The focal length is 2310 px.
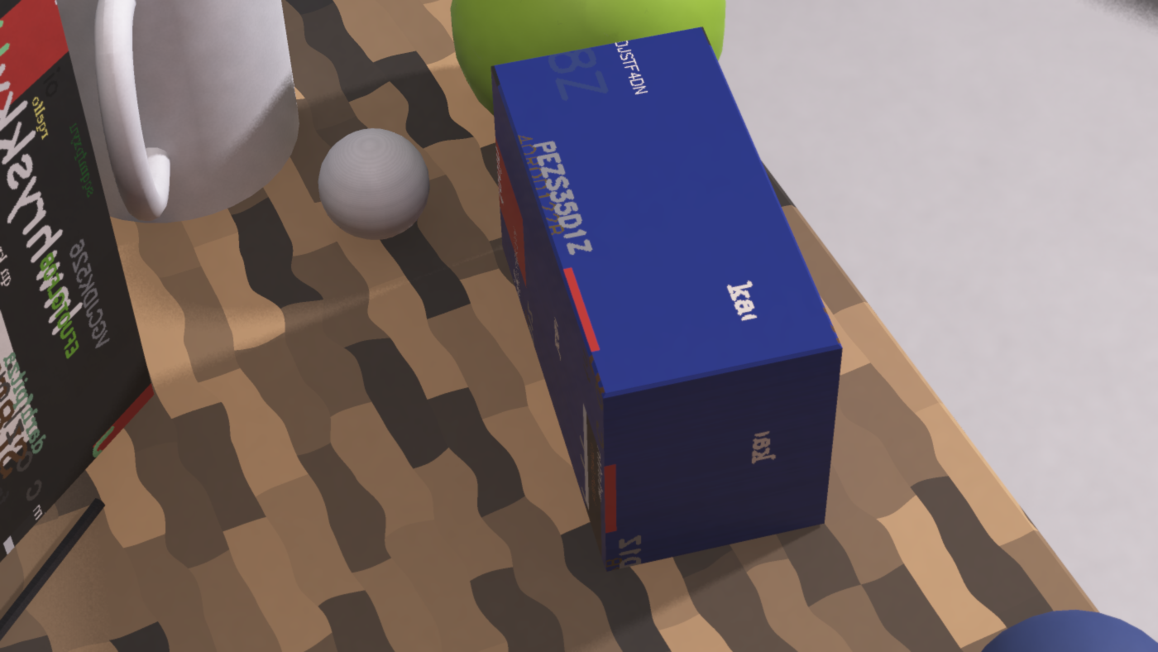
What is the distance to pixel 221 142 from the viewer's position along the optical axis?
0.68 meters

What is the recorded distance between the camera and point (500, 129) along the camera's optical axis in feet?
2.09

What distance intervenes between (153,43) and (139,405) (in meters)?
0.10

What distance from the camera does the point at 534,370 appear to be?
655 millimetres

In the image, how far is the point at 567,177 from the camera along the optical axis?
60.1cm

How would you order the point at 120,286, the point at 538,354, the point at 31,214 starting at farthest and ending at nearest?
the point at 538,354, the point at 120,286, the point at 31,214

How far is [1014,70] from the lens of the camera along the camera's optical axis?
2006 millimetres

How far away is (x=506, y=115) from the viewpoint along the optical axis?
0.62 metres

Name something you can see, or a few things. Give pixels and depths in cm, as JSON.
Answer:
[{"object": "mug", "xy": [185, 101], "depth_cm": 66.2}]

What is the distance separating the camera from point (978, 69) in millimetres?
2008

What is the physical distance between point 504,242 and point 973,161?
131.0cm

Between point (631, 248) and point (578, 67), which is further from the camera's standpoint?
point (578, 67)

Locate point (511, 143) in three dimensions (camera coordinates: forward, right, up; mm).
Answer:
(621, -18, 49)

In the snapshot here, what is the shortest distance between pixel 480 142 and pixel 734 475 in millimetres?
172

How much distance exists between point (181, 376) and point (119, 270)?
0.180 feet

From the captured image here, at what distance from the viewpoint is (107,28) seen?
613 mm

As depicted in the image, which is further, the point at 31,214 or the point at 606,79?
the point at 606,79

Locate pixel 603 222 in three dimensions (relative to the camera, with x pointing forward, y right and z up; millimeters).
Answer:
(590, 6, 26)
